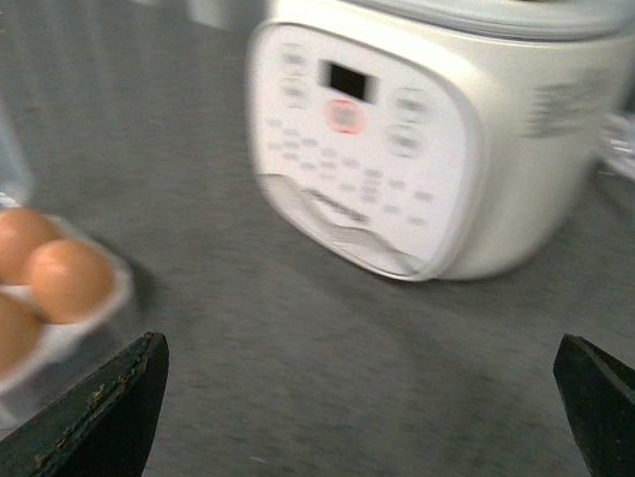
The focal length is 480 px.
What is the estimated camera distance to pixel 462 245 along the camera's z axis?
0.25 meters

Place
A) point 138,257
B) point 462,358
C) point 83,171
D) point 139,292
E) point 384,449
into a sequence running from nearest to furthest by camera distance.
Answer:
point 384,449 → point 462,358 → point 139,292 → point 138,257 → point 83,171

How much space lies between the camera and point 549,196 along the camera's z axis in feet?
0.83

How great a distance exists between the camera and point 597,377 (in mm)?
86

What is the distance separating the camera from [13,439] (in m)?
0.07

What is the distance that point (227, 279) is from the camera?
318 mm

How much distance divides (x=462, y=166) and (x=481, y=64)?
4.4 cm

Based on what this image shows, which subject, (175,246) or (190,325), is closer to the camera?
(190,325)

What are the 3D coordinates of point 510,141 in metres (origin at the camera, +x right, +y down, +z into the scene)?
(0.087, -0.044, 0.215)

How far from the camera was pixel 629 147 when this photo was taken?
0.39 m

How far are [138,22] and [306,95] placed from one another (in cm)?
60.4

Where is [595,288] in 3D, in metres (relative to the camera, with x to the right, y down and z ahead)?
(0.186, 0.034, 0.317)

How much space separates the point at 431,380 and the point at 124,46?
61.0 cm

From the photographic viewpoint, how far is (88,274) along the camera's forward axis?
25.0 cm

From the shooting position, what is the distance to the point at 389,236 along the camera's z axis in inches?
10.64

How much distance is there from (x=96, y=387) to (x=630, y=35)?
247 mm

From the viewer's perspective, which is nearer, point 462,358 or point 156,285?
point 462,358

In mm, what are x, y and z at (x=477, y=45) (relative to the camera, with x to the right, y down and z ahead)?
(65, -79, 195)

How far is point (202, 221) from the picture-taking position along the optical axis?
0.36 m

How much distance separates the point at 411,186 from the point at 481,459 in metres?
0.14

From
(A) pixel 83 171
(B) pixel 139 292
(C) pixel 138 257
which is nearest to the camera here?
(B) pixel 139 292

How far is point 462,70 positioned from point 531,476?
0.616 ft

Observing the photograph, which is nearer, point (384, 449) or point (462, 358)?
point (384, 449)
